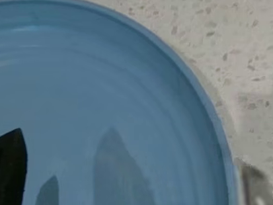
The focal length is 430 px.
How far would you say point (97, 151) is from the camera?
0.182 meters

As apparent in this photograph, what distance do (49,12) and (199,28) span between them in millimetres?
69

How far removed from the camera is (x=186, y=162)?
16.8 cm

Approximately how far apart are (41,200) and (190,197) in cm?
6.4

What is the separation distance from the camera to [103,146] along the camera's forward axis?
7.19 inches

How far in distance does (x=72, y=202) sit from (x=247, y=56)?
9.8 centimetres

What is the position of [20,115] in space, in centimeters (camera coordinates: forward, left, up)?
(19.8, 5.4, -0.6)

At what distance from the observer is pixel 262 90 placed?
183mm

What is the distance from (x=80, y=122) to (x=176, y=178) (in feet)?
0.166

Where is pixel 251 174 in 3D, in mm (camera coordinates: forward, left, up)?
(169, -45, -28)

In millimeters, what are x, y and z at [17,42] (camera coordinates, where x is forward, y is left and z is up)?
(211, 58, 28)

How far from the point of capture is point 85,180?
0.179 m

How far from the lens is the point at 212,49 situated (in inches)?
7.75

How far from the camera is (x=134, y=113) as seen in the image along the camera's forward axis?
0.184 m

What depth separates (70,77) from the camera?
199mm

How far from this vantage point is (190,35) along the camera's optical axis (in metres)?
0.203
